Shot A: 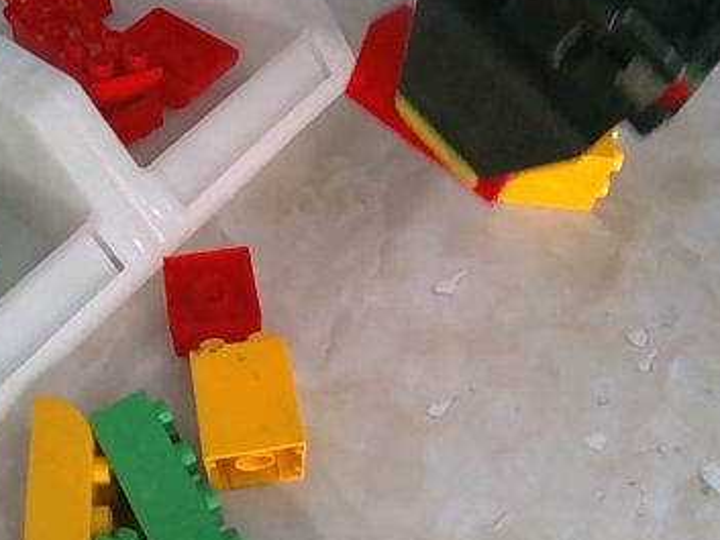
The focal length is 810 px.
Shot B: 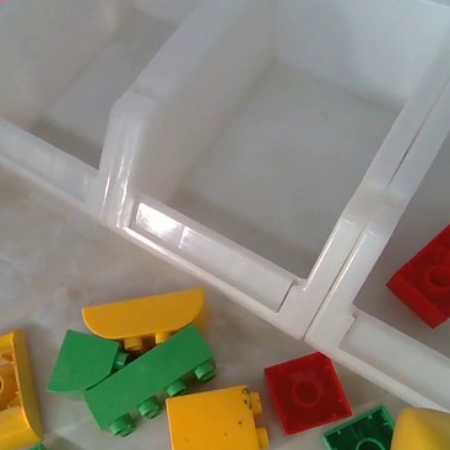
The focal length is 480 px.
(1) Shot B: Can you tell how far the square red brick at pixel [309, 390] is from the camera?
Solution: Approximately 22.7 centimeters.
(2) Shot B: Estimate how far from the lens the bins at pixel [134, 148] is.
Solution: Estimated at 23.9 centimeters.
